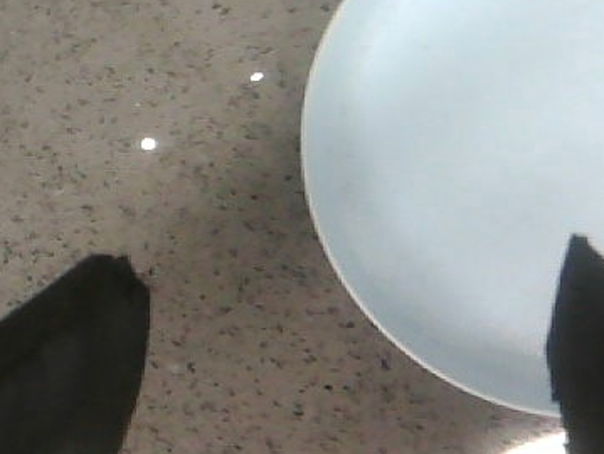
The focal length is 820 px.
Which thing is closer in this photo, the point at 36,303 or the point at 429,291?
the point at 36,303

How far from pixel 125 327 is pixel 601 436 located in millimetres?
60

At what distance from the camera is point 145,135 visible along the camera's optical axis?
0.310 metres

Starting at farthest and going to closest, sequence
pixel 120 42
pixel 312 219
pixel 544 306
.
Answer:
pixel 120 42, pixel 312 219, pixel 544 306

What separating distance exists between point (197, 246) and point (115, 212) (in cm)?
3.4

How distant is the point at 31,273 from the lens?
0.312 m

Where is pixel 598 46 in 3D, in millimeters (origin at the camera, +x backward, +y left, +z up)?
(-280, -104, 63)

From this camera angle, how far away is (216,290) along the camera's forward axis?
298 millimetres

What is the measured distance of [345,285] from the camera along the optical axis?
0.270m

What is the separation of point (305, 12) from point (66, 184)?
0.110 m

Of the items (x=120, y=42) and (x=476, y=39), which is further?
(x=120, y=42)

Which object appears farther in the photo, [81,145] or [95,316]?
[81,145]

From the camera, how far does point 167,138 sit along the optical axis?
0.308m

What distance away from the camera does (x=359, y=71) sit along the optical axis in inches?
11.37

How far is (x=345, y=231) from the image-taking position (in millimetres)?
279

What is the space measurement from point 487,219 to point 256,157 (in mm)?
86

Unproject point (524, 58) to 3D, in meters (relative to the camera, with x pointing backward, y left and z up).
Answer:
(-0.284, -0.079, 0.060)

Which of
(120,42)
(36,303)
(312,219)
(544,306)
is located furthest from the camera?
(120,42)

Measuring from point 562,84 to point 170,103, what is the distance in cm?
14.3

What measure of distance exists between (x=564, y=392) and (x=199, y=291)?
200 millimetres

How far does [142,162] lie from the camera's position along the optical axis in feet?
1.013

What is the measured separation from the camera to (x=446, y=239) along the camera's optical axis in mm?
282

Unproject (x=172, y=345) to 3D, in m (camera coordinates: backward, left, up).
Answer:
(-0.299, 0.045, -0.041)
